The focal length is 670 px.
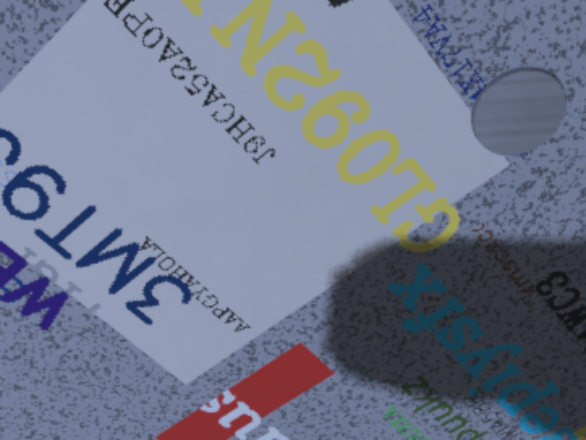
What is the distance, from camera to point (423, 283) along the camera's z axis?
17.0 centimetres

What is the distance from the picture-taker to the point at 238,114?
5.69 inches

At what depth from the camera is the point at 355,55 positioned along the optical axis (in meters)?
0.140

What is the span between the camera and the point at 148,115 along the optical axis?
0.469ft

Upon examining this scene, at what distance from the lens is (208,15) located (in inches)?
5.27

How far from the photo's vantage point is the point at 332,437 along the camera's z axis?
197 mm

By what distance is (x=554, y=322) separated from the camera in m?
0.180

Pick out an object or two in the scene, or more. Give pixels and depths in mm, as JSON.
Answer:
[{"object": "coin", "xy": [518, 110], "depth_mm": 147}]

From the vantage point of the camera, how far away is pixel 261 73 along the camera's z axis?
14.1 cm
